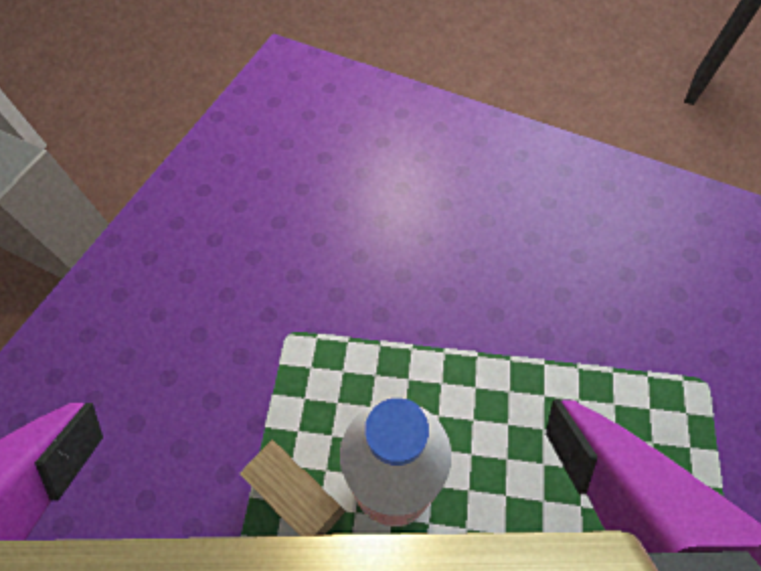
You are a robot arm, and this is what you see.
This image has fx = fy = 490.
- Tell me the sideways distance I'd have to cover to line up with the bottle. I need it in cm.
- Right: 2.5 cm
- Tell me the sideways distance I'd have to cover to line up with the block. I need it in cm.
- Left: 4.3 cm
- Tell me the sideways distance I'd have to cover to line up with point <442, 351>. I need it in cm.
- Right: 8.9 cm
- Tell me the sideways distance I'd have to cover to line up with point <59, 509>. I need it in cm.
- Left: 25.1 cm
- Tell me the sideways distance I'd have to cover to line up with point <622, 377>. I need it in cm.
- Right: 25.1 cm
